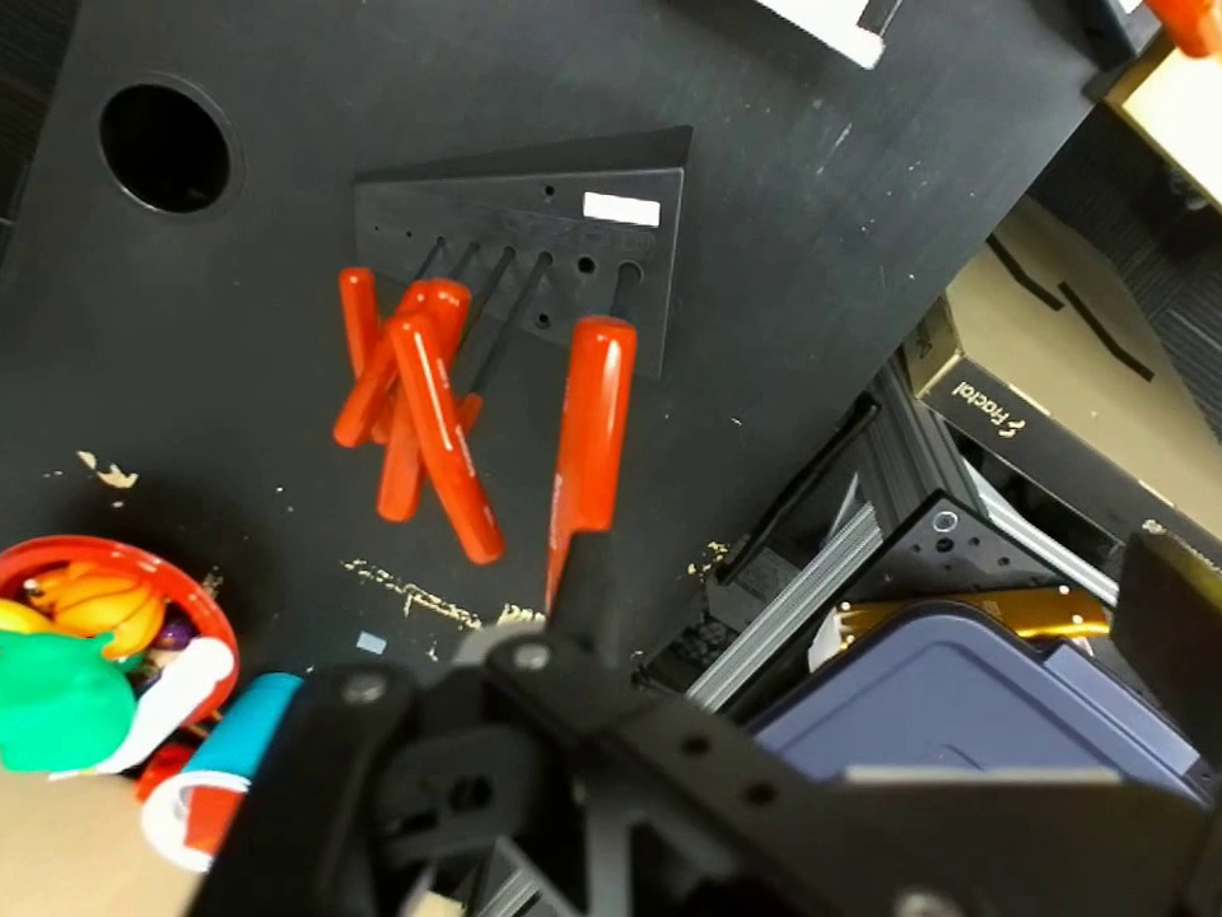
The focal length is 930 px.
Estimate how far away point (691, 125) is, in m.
0.53
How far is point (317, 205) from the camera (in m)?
0.55
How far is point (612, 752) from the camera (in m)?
0.09
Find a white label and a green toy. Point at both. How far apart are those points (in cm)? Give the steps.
White label: pixel (615, 208), depth: about 52.3 cm
Green toy: pixel (55, 711), depth: about 57.4 cm
Gap across the image: about 45.6 cm
Depth gap = 57.4 - 52.3 = 5.1 cm
Distance = sqrt(gap across the image^2 + depth gap^2) = sqrt(45.6^2 + 5.1^2) = 45.9 cm
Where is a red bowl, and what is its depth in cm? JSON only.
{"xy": [50, 552], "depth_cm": 62.3}
